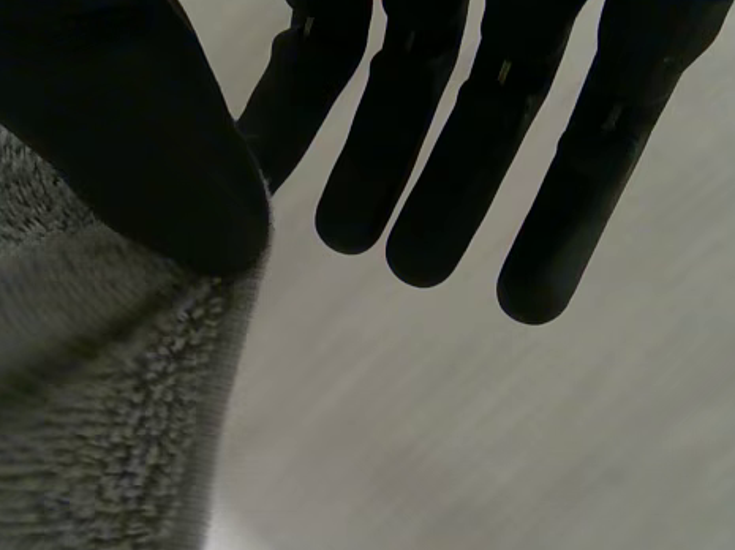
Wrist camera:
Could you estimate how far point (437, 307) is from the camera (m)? About 0.528 m
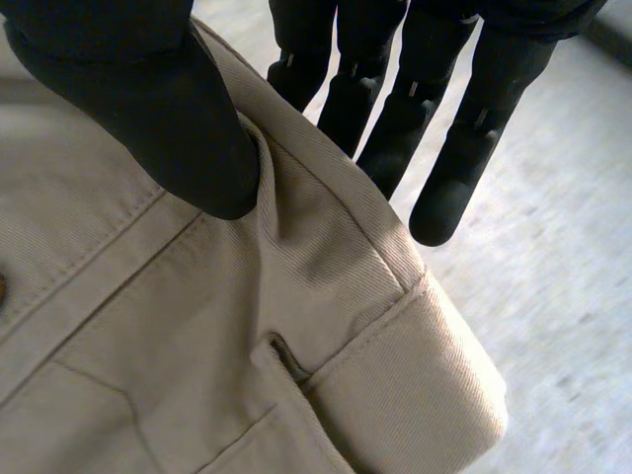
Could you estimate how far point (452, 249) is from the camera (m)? About 0.639 m
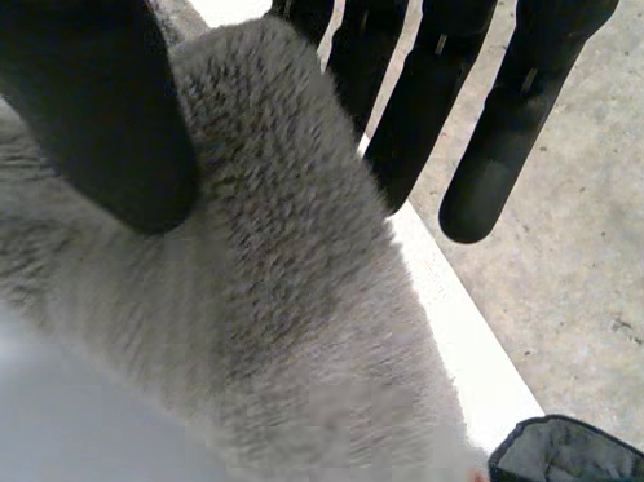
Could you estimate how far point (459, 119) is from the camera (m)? About 0.531 m
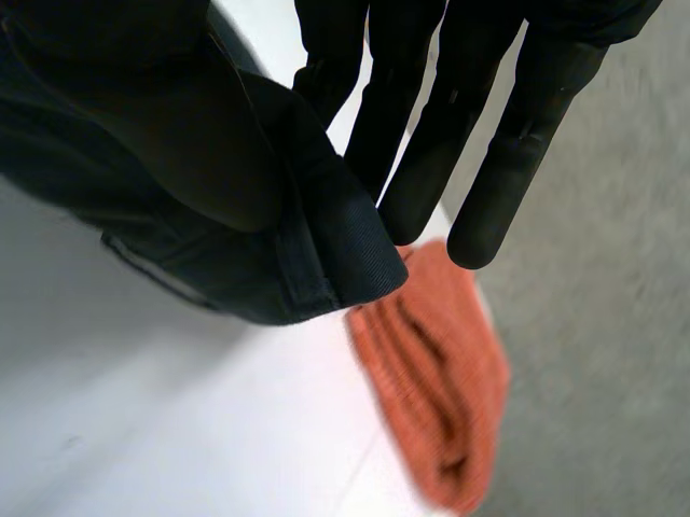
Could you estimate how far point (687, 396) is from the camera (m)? About 0.608 m
